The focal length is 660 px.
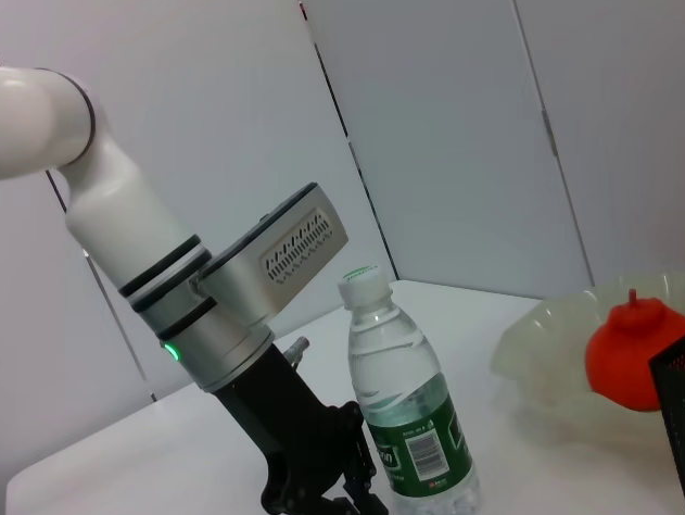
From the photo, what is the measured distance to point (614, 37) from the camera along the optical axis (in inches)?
21.03

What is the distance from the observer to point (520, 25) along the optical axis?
61.7 cm

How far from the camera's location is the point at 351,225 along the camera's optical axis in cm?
100.6

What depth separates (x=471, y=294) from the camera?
0.855 metres

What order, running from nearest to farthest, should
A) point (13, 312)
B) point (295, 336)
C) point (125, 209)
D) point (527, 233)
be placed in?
point (125, 209), point (527, 233), point (13, 312), point (295, 336)

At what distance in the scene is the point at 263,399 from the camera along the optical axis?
0.388m

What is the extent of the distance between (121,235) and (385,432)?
20.6 centimetres

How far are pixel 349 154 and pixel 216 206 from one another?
21.8 cm

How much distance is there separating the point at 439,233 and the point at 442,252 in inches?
1.17

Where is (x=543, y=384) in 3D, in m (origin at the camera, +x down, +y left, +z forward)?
(0.101, -0.160, 0.524)

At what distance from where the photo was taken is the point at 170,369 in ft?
2.996

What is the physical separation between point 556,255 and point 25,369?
2.149ft

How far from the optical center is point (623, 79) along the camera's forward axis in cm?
54.3

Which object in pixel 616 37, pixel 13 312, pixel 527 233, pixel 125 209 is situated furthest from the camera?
pixel 13 312

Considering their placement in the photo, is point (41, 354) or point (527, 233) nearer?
point (527, 233)

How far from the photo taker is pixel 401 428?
1.387 ft

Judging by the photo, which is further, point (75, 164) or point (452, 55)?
point (452, 55)

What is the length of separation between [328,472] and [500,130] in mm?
435

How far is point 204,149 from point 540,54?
0.476m

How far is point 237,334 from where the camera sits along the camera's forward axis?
38.6cm

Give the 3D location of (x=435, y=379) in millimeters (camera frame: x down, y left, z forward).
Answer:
(80, -61, 430)

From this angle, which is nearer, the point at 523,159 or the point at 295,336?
the point at 523,159

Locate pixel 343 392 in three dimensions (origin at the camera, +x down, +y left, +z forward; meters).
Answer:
(0.145, -0.001, 0.706)
